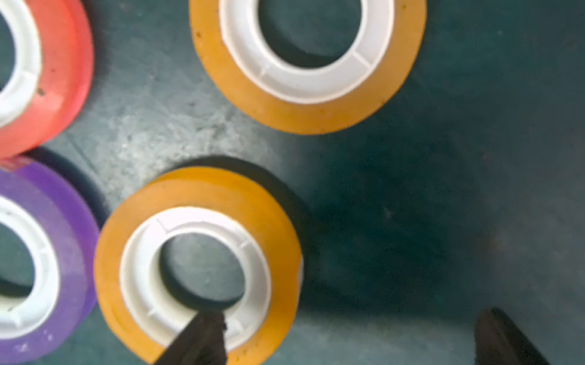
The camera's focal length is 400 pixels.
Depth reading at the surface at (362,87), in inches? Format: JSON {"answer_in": 3.7}
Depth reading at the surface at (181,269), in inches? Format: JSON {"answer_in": 4.9}
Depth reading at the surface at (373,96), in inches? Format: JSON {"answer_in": 3.8}
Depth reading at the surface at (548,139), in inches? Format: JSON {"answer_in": 3.8}
